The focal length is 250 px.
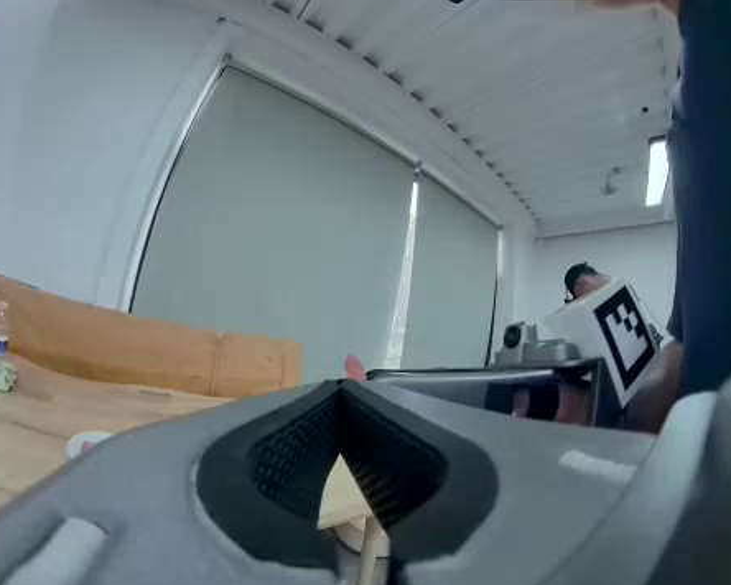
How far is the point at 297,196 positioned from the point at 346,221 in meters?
0.385

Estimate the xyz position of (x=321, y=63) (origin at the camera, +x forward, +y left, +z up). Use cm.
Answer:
(125.8, 27.6, 154.9)

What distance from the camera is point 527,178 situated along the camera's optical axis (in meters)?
2.511

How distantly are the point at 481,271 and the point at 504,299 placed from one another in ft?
1.824

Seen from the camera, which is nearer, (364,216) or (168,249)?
(168,249)

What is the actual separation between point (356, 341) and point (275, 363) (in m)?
0.669

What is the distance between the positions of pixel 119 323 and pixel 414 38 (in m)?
2.366

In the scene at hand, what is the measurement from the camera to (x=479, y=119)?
1834 mm

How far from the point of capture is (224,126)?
1121 mm

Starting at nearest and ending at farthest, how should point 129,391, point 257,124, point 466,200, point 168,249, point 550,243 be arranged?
point 129,391, point 168,249, point 257,124, point 466,200, point 550,243

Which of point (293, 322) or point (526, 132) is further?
point (526, 132)

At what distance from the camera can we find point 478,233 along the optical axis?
274.9 cm

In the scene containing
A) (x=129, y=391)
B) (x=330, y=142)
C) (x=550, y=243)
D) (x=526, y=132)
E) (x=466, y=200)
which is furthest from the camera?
(x=550, y=243)

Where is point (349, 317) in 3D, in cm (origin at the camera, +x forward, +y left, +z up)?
(167.5, 10.4, -16.8)

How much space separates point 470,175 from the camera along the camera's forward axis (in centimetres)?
229.9

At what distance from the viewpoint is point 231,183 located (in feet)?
3.870

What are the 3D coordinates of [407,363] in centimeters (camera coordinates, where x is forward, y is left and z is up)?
(203.0, -34.6, -58.6)

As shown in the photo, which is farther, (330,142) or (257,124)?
(330,142)

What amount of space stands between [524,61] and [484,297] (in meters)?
2.375

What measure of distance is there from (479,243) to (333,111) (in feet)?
7.019

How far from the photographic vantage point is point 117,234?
0.722m

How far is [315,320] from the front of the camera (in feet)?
4.978

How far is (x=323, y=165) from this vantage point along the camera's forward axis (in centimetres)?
153.1
